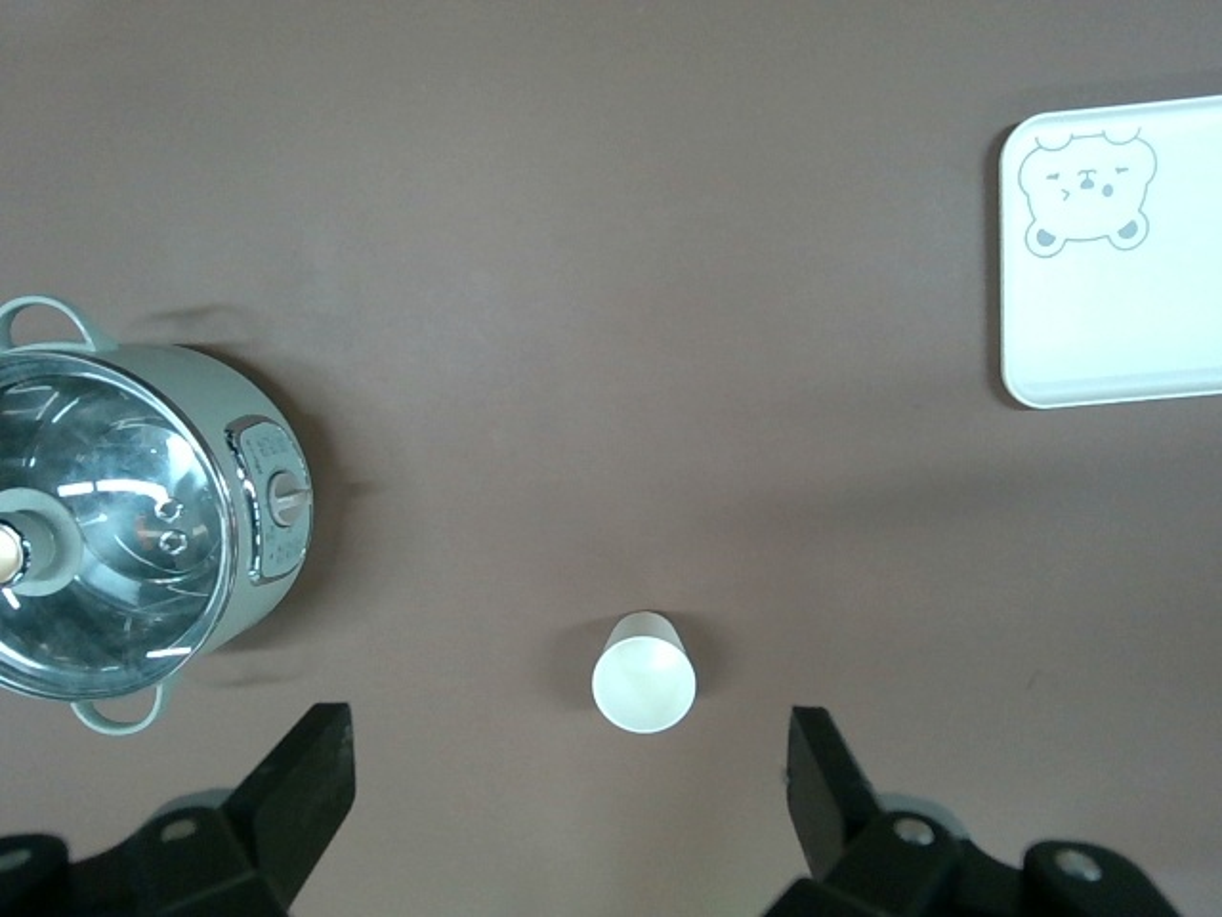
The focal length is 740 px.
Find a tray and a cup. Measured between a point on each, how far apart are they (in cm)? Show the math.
Tray: at (1117, 249), depth ≈ 56.8 cm
Cup: at (644, 671), depth ≈ 55.0 cm
Gap in the image plane ≈ 48.8 cm
Depth gap = 56.8 - 55.0 = 1.8 cm
Total distance = √(gap in the image plane² + depth gap²) = √(48.8² + 1.8²) = 48.8 cm
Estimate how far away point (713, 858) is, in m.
0.661
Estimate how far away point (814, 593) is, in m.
0.620
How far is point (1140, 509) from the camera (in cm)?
60.0
